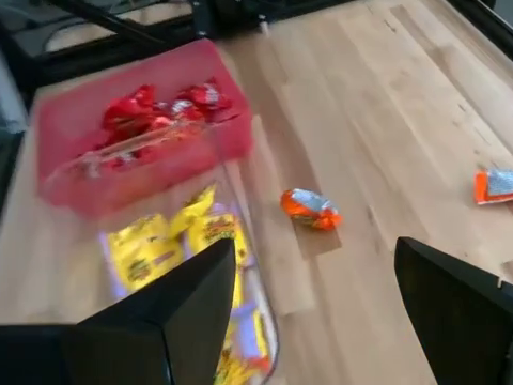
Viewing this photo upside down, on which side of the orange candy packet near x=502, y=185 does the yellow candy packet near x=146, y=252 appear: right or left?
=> right
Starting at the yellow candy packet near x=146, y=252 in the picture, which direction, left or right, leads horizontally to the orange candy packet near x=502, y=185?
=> right
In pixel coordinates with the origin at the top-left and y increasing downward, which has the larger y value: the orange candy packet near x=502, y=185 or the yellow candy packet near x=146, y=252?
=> the yellow candy packet
